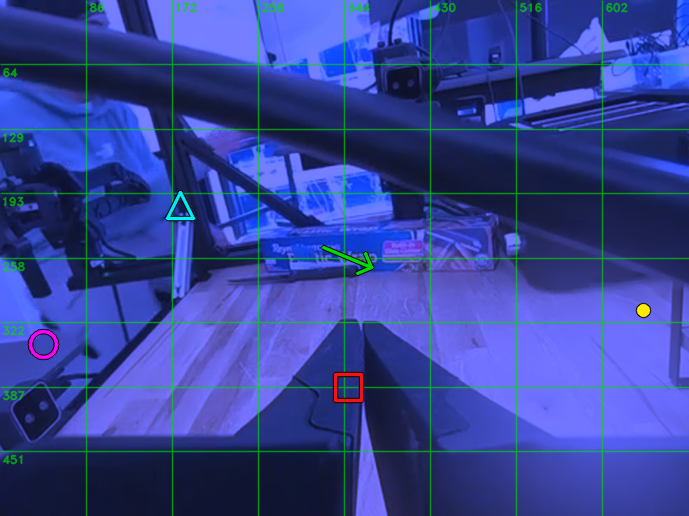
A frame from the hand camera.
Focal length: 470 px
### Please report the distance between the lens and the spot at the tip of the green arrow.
665 mm

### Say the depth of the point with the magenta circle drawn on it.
2455 mm

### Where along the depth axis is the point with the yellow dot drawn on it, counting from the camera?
453 mm

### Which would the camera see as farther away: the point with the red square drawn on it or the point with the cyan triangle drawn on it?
the point with the cyan triangle drawn on it

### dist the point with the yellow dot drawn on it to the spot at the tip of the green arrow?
326 mm

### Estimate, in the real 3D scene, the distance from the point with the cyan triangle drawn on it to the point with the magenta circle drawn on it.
2262 mm

